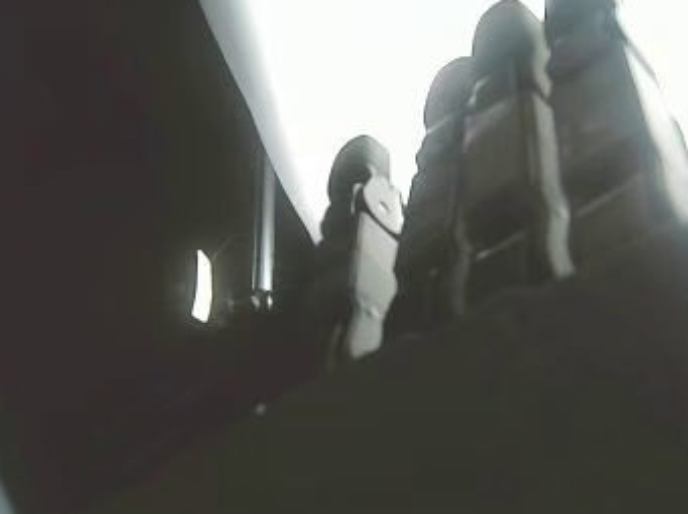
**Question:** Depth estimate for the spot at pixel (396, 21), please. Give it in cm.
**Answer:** Its depth is about 54.1cm.

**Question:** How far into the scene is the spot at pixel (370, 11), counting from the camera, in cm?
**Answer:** The spot at pixel (370, 11) sits about 55.4cm away.

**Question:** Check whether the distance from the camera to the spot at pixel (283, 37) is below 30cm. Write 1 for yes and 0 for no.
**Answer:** 0

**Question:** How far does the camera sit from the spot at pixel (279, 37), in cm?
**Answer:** 65.8cm from the camera.

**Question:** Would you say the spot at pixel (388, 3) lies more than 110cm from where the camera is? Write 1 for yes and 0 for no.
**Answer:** 0

